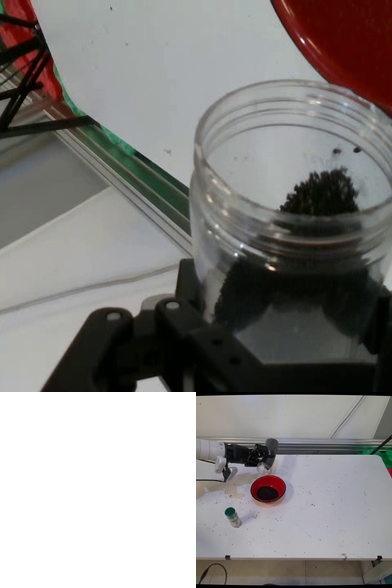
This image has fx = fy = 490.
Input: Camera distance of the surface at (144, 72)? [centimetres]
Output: 50.1 cm.
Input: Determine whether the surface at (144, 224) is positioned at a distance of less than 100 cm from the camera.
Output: Yes.
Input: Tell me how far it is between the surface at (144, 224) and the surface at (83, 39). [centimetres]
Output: 34.0 cm.
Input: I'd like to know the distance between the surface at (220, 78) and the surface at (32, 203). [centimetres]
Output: 62.5 cm.
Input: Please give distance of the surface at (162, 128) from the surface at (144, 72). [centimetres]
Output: 6.5 cm.
